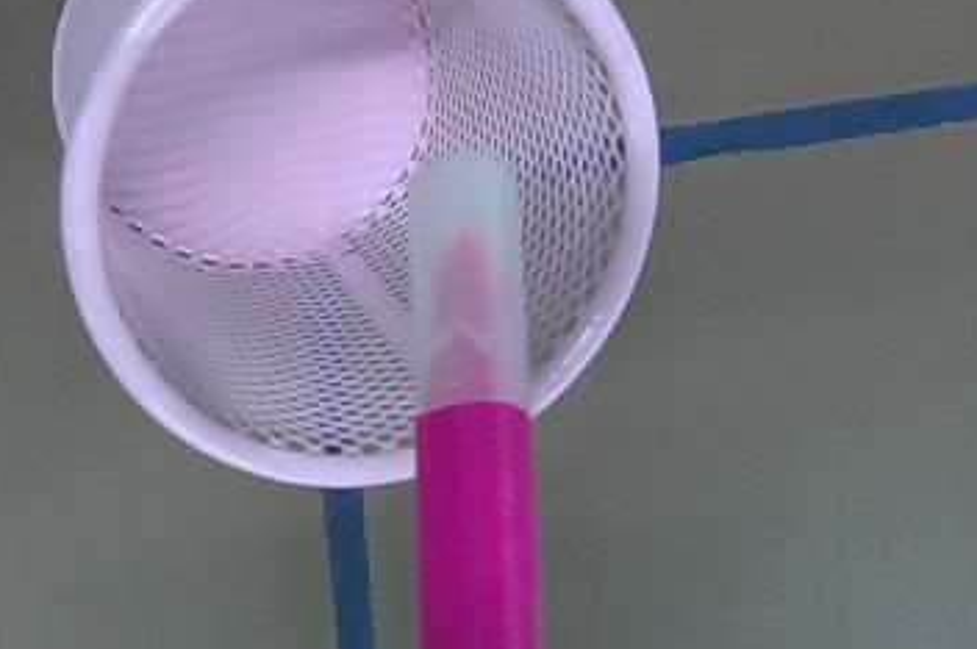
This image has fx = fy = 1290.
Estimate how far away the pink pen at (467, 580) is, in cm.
15.2
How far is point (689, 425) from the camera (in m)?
0.345
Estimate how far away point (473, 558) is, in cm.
15.5
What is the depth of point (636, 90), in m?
0.195
